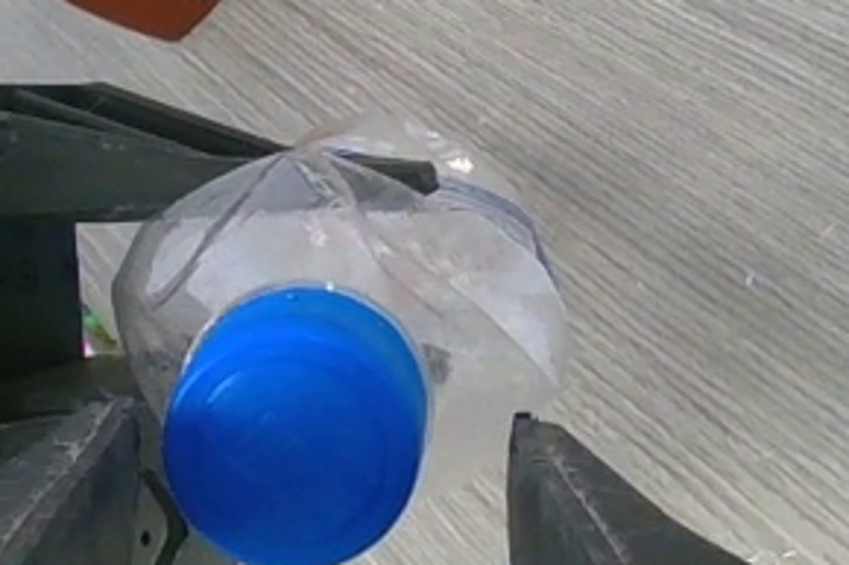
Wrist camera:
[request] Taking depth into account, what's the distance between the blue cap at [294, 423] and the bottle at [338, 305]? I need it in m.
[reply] 0.016 meters
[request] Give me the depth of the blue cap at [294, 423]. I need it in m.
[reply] 0.142 meters
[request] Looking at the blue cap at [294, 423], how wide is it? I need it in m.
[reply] 0.029 meters
